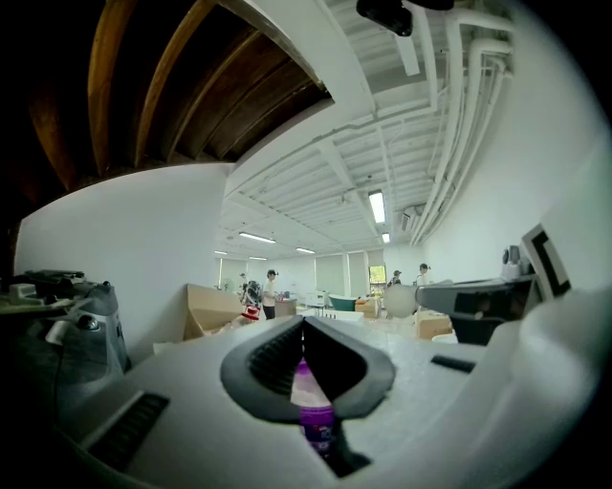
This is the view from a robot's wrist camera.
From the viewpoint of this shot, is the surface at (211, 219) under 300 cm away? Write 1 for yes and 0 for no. 1
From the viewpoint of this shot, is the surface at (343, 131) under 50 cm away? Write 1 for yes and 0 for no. 0
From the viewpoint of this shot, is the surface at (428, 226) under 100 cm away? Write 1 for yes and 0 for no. 0
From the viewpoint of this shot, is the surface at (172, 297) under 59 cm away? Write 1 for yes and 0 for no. 0
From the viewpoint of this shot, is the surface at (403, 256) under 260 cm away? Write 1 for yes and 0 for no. 0
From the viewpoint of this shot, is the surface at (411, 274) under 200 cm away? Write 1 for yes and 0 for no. 0
